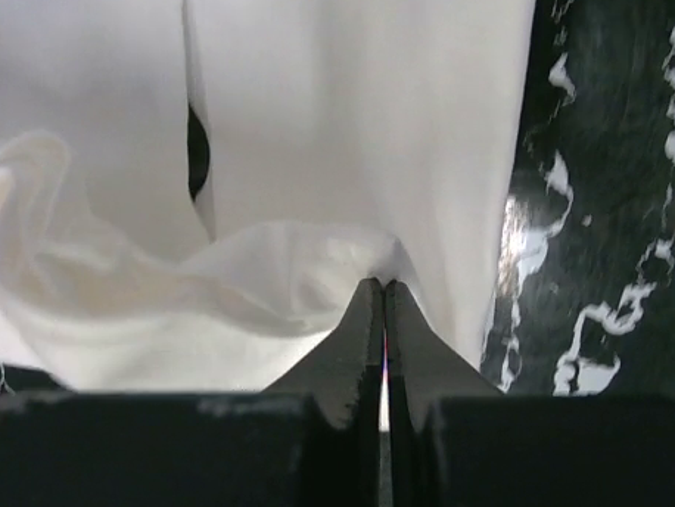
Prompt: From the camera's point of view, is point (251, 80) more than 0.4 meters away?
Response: No

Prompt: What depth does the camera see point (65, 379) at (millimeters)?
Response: Approx. 239 millimeters

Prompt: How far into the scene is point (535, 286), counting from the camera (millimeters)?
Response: Approx. 208 millimeters

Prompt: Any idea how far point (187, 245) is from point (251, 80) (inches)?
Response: Approx. 2.6 inches

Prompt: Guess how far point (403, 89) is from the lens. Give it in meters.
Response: Approx. 0.184 meters

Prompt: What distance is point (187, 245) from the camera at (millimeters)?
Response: Approx. 220 millimeters

